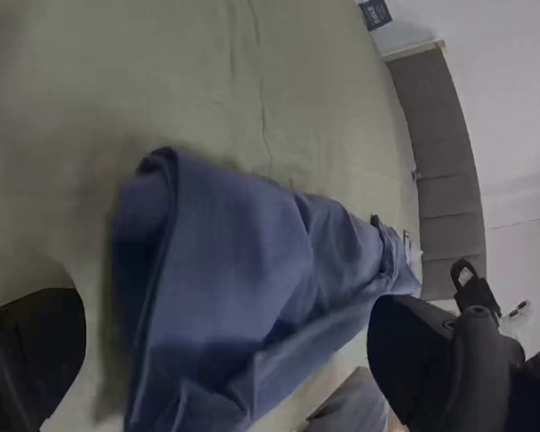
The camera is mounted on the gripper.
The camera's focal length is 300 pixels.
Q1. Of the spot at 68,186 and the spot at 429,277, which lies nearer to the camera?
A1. the spot at 68,186

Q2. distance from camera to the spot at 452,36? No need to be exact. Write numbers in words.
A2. one hundred fourteen centimetres

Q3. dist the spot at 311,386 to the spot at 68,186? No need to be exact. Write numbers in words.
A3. thirty-three centimetres

